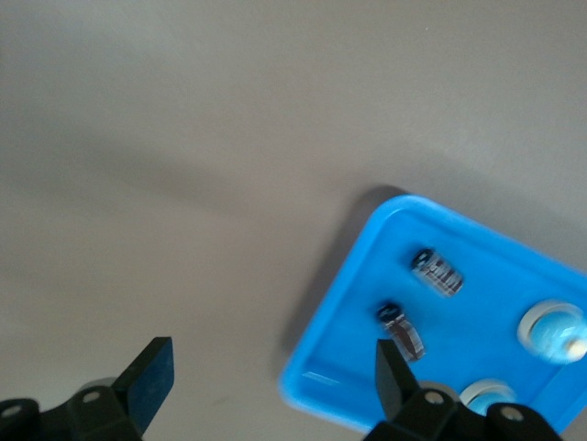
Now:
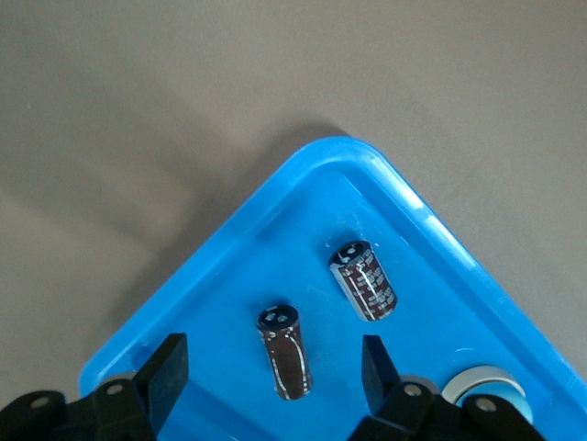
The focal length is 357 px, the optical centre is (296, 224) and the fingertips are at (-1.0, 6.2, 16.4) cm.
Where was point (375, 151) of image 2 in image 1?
[425, 198]
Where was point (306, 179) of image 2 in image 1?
[383, 226]
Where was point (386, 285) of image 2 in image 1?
[454, 269]
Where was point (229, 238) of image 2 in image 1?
[346, 275]
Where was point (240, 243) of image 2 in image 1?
[353, 276]
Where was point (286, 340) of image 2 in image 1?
[401, 323]
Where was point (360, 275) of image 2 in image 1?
[435, 270]
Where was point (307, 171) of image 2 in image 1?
[382, 222]
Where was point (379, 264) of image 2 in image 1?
[445, 257]
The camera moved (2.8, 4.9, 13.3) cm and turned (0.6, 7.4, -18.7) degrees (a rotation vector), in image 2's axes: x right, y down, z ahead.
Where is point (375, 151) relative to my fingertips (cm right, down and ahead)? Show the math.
In image 1: (425, 198)
Lens distortion: small
Without the rotation = (425, 198) rotated by (-0.6, -7.4, 18.7) degrees = (377, 236)
Disparity in y = 236 - 151 = 85 px
Pixels from centre = 236 - 224 = 12 px
Depth = (focal length × move down - pixels from centre × move ahead) / disparity = (357 × 4.9 - 12 × 13.3) / 85 = (1749.3 - 159.6) / 85 = 1589.7 / 85 = 18.7 cm
Right of the camera = (x - centre x) × depth / focal length = (375 - 296) × 18.7 / 357 = 4.1 cm
Down from the camera = (y - centre y) × depth / focal length = (151 - 224) × 18.7 / 357 = -3.8 cm
From the fingertips = (right, down, depth) - fingertips = (4.1, -3.8, 18.7) - (-1.0, 6.2, 16.4) = (5.1, -10.0, 2.3) cm
Is that point where the fingertips would close? no
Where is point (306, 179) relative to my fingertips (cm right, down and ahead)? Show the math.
In image 1: (383, 226)
Lens distortion: small
Without the rotation = (383, 226) rotated by (-0.6, -7.4, 18.7) degrees = (331, 249)
Disparity in y = 249 - 179 = 70 px
Pixels from centre = 249 - 224 = 25 px
Depth = (focal length × move down - pixels from centre × move ahead) / disparity = (357 × 4.9 - 25 × 13.3) / 70 = (1749.3 - 332.5) / 70 = 1416.8 / 70 = 20.2 cm
Right of the camera = (x - centre x) × depth / focal length = (306 - 296) × 20.2 / 357 = 0.6 cm
Down from the camera = (y - centre y) × depth / focal length = (179 - 224) × 20.2 / 357 = -2.5 cm
From the fingertips = (right, down, depth) - fingertips = (0.6, -2.5, 20.2) - (-1.0, 6.2, 16.4) = (1.6, -8.7, 3.8) cm
Is that point where the fingertips would close? no
